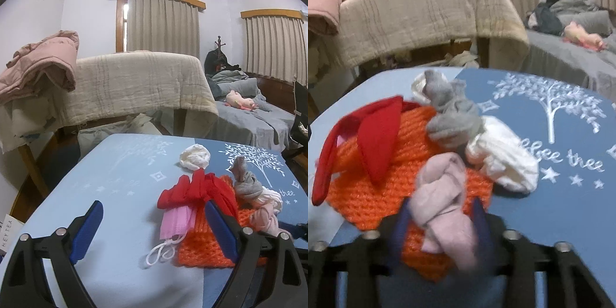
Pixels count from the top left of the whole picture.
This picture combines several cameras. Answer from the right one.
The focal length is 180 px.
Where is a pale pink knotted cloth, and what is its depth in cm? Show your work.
Pixel: (443, 197)
Edge pixels: (412, 219), (462, 210)
Size in the image = √((462 - 412)² + (219 - 210)²) = 51 px
Actual size ≈ 3.1 cm
Depth = focal length · actual size / size in the image = 180 · 3.1 / 51 = 10.9 cm
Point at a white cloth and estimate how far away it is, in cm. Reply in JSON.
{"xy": [505, 156], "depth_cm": 12.5}
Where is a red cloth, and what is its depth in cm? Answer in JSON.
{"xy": [377, 141], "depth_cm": 13.2}
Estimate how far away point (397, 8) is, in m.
0.423
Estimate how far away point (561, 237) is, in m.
0.107
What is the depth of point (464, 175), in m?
0.125
